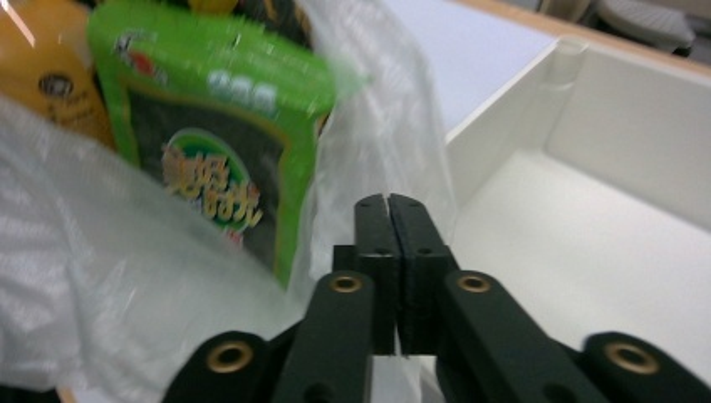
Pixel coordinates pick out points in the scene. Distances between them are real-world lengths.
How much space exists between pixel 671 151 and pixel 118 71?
30.1 cm

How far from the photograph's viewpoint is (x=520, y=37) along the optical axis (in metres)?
0.393

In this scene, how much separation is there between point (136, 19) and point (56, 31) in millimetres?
39

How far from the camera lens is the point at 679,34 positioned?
137.1 cm

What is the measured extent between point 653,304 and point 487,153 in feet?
0.401

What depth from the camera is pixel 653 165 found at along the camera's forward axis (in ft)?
0.760

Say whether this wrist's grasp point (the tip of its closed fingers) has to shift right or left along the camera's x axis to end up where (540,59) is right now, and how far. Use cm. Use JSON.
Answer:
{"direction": "right", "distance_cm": 10.1}

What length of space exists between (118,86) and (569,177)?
278mm

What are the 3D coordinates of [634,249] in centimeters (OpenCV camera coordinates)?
(17.2, 3.0, 22.2)

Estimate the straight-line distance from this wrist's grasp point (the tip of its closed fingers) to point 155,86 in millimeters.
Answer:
108

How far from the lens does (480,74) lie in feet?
1.140

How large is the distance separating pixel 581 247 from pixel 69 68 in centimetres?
28.4

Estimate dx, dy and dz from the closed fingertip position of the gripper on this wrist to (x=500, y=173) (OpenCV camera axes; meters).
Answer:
(0.096, -0.026, 0.148)

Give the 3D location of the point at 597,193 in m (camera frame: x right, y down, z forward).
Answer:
(0.168, -0.005, 0.251)

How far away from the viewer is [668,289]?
0.672 feet

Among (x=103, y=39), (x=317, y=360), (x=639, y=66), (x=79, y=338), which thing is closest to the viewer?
(x=317, y=360)

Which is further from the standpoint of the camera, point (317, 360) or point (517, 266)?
point (517, 266)

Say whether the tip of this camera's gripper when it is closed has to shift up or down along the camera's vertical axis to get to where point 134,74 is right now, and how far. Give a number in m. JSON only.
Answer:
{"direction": "up", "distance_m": 0.057}

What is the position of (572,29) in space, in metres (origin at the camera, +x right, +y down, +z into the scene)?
(0.258, -0.203, 0.427)

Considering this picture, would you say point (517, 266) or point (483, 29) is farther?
point (483, 29)

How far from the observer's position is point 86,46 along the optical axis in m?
0.157

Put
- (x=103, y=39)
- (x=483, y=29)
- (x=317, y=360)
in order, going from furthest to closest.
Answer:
1. (x=483, y=29)
2. (x=103, y=39)
3. (x=317, y=360)

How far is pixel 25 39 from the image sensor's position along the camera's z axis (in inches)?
5.81

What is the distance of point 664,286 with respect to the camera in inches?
8.11

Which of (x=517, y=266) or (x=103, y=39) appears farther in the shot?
(x=517, y=266)

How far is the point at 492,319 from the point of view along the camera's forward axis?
0.200 ft

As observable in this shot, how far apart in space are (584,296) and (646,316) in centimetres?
3.1
